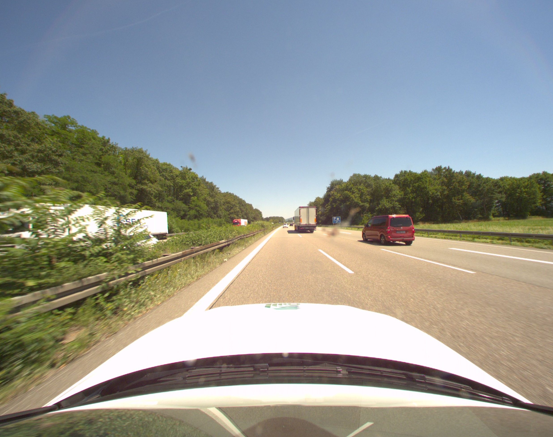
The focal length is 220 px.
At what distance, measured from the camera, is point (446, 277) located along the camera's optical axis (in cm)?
570

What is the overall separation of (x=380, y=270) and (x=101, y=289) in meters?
6.90

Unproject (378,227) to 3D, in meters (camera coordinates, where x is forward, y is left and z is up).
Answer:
(14.96, -7.10, -0.60)

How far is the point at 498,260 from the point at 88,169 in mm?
48489

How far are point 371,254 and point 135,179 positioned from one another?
64456 millimetres

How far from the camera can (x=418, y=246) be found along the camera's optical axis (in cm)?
1310

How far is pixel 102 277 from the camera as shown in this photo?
3736 mm

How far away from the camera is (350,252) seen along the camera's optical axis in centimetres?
1084

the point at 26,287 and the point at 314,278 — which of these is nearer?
the point at 26,287

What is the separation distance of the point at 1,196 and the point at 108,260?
1.77 metres

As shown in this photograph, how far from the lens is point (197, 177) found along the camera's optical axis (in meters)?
78.7

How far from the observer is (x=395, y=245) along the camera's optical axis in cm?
1362

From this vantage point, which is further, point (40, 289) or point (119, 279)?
point (119, 279)

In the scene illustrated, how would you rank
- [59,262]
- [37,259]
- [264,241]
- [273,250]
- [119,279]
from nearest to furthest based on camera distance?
[37,259], [59,262], [119,279], [273,250], [264,241]

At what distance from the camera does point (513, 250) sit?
1054 centimetres

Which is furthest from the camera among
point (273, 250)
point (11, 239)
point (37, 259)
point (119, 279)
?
point (273, 250)

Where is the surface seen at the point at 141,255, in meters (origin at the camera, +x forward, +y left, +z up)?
(4.71, 2.92, -0.80)

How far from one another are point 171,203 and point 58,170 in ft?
144

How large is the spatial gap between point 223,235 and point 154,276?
6.42 metres

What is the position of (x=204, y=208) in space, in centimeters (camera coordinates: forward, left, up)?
(6973, 2306, 308)

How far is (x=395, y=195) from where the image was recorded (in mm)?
78311

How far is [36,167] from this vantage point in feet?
95.6

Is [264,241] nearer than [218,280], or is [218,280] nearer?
[218,280]
